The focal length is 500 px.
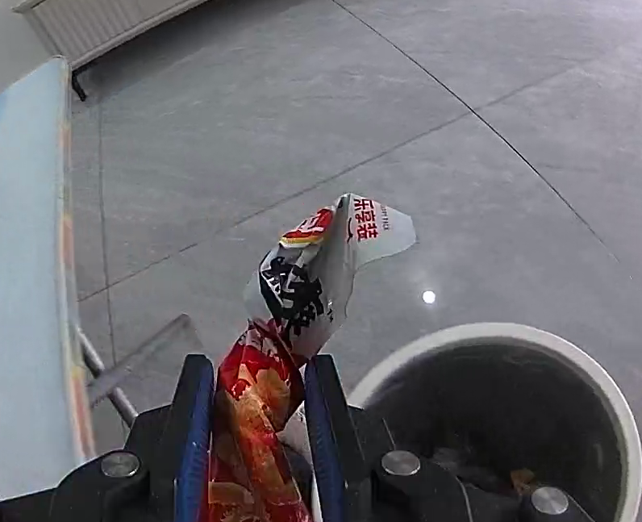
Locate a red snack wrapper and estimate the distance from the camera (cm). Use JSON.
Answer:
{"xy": [265, 432], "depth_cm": 11.0}

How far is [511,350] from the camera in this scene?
0.382 meters

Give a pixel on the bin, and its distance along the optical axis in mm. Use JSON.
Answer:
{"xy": [498, 408], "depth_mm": 431}

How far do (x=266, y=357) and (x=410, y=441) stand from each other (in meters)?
0.385

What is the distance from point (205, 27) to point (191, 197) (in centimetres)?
81.8

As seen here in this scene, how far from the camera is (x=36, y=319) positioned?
243 mm

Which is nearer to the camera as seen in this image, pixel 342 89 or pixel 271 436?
pixel 271 436

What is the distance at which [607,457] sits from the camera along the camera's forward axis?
32.2cm

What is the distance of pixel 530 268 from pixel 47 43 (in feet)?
4.722

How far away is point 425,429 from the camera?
46.0 centimetres

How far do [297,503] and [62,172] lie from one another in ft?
1.038

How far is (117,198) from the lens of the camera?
106.4 cm

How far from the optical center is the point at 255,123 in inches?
42.57

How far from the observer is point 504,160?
2.737 ft

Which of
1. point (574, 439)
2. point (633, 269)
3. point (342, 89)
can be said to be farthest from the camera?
point (342, 89)

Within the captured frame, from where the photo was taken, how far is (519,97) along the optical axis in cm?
91.8

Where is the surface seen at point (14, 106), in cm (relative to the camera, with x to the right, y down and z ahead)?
(-32.9, -16.9, 44.5)

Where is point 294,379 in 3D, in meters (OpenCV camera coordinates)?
(-0.006, 0.029, 0.118)
